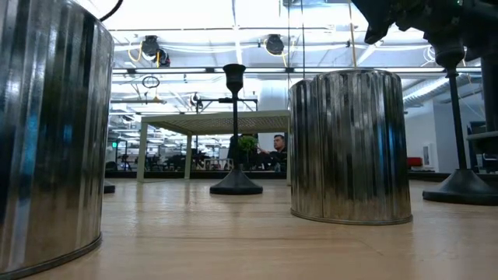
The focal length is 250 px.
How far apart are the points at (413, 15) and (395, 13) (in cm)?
3.5
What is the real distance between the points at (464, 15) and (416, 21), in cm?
5.4
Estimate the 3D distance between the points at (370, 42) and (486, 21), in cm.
14.5
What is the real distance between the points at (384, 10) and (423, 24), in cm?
5.9
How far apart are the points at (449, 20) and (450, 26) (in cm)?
1.2
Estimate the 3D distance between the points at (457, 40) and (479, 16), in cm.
3.5
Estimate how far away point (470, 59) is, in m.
0.367
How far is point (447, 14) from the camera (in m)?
0.340
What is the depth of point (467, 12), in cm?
33.6
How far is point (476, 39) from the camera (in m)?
0.353
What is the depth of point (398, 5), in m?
0.373
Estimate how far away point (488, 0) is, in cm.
36.0
